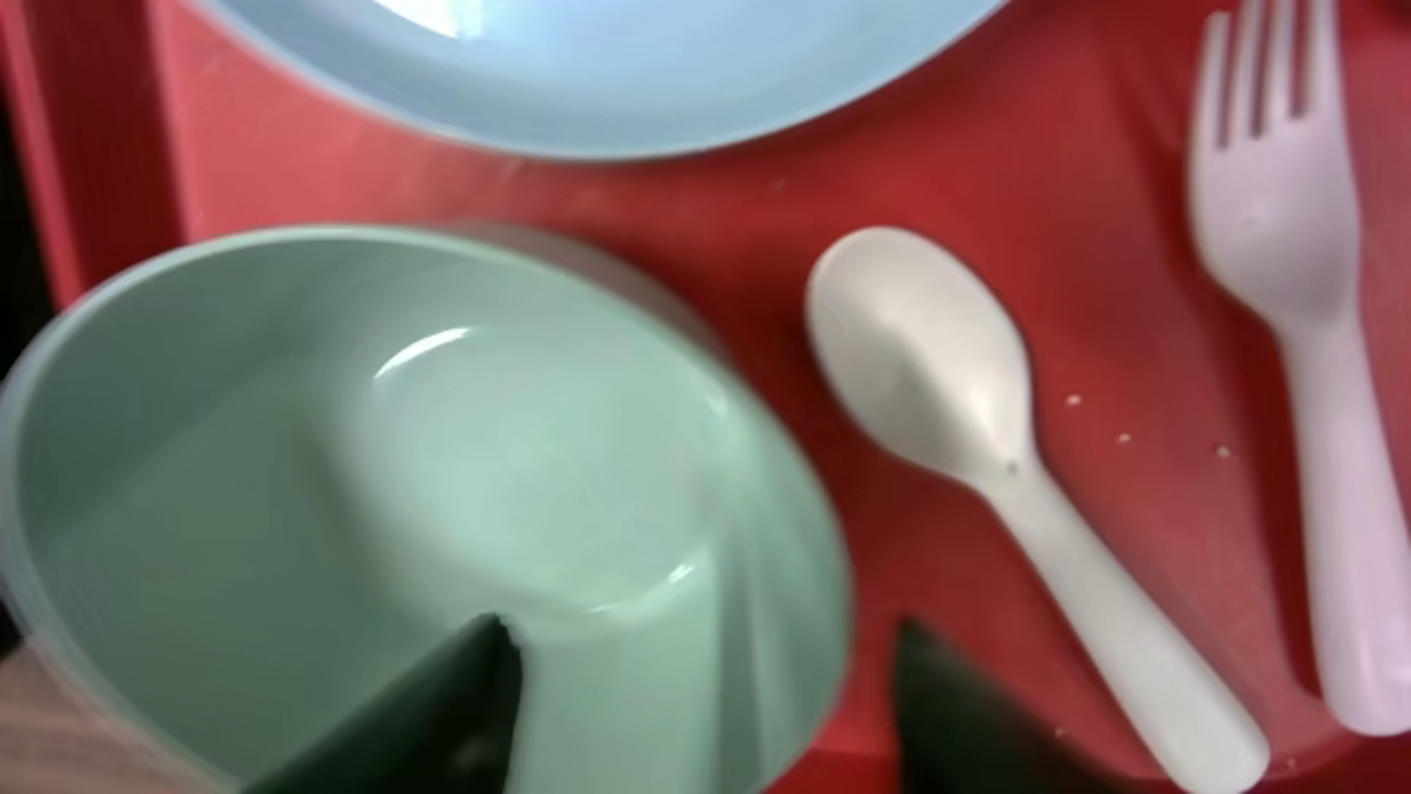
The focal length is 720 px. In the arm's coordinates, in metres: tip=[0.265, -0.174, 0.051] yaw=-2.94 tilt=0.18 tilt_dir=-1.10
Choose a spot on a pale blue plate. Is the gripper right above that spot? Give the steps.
Pale blue plate: at (545, 78)
Going straight down, the gripper lands at: (715, 496)
Offset right in the picture: about -0.030 m
Offset up in the picture: about 0.078 m
Picture right, in the arm's axes = (cos(yaw), sin(yaw)) = (cos(-2.94), sin(-2.94)) = (-0.980, -0.200)
Picture up, in the arm's axes = (-sin(yaw), cos(yaw)) = (0.200, -0.980)
Move = offset right * picture right + offset up * picture up = -0.030 * (-0.980, -0.200) + 0.078 * (0.200, -0.980) = (0.045, -0.070) m
Target = tip + move = (0.265, -0.174) + (0.045, -0.070) = (0.310, -0.244) m
Length of the move = sqrt(0.045^2 + (-0.070)^2) = 0.083 m
Lined up (within 0.02 m)? 0.083 >= 0.02, so no
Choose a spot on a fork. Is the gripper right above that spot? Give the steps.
Fork: at (1275, 219)
Going straight down, the gripper lands at: (715, 496)
Offset right in the picture: about 0.098 m
Offset up in the picture: about 0.055 m
Picture right, in the arm's axes = (cos(yaw), sin(yaw)) = (cos(-2.94), sin(-2.94)) = (-0.980, -0.200)
Picture up, in the arm's axes = (-sin(yaw), cos(yaw)) = (0.200, -0.980)
Move = offset right * picture right + offset up * picture up = 0.098 * (-0.980, -0.200) + 0.055 * (0.200, -0.980) = (-0.085, -0.073) m
Target = tip + move = (0.265, -0.174) + (-0.085, -0.073) = (0.180, -0.247) m
Length of the move = sqrt((-0.085)^2 + (-0.073)^2) = 0.112 m
Lined up (within 0.02 m)? 0.112 >= 0.02, so no
